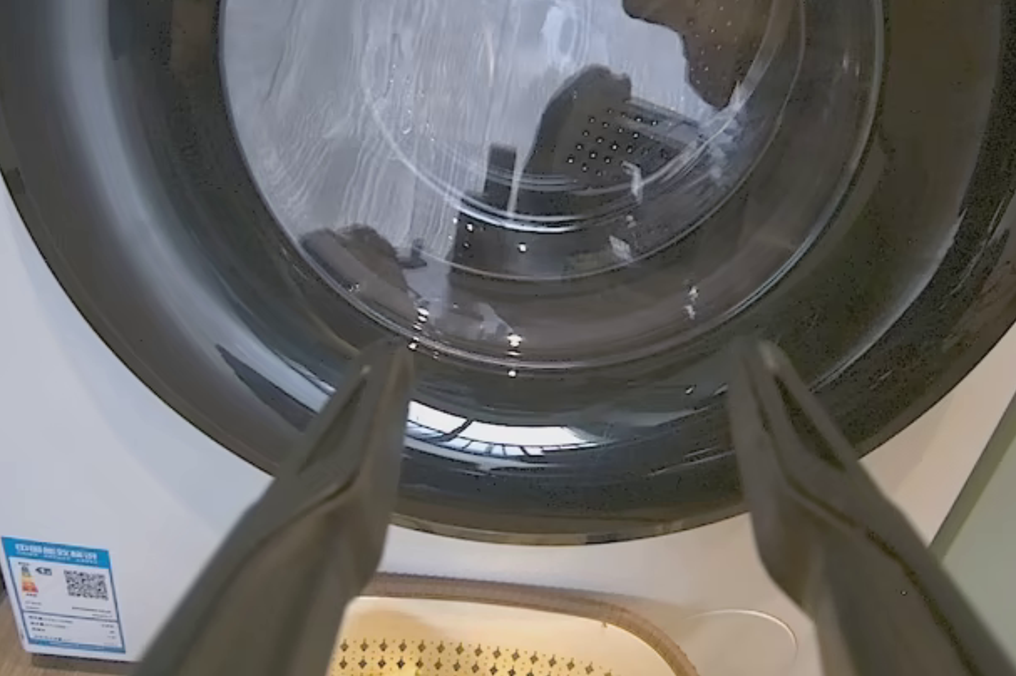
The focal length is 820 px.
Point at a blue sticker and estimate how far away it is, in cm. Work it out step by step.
Pixel: (57, 573)
Opposite edges: (13, 591), (116, 600)
Span in the image = sqrt((116 - 13)^2 + (600 - 591)^2) = 103 px
Physical span: about 6.9 cm
Distance = focal length * physical span / span in the image = 820 * 6.9 / 103 = 54.9 cm
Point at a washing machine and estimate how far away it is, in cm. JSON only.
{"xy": [554, 20], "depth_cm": 36.9}
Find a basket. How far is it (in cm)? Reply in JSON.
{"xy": [541, 643], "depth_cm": 52.9}
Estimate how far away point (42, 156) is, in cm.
34.5
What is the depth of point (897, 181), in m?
0.365
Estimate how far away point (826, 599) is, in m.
0.070
